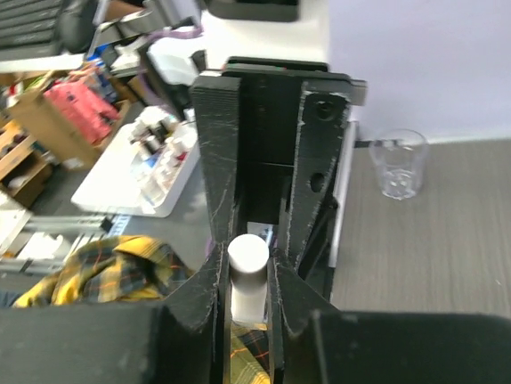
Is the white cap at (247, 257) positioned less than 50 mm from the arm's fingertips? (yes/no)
Yes

